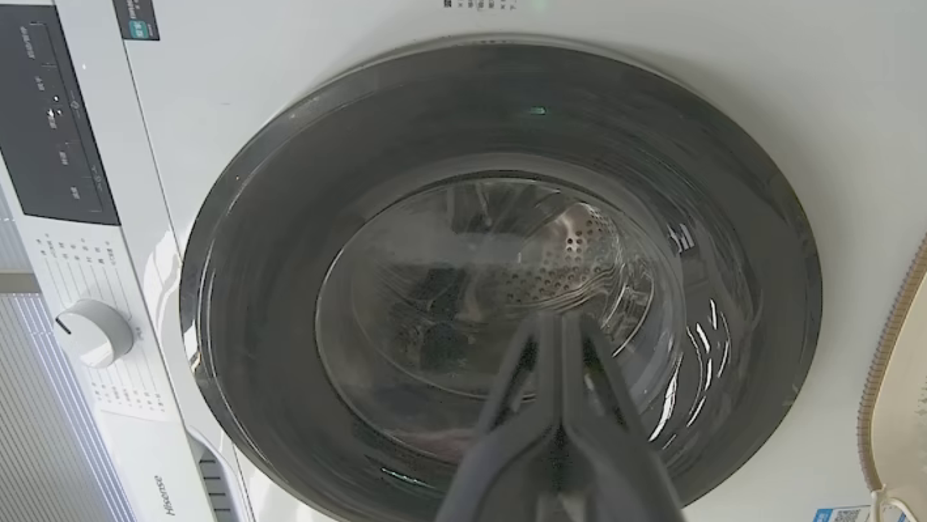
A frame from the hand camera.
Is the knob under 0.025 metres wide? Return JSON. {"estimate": false}
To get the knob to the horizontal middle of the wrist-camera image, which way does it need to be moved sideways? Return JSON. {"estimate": "right"}
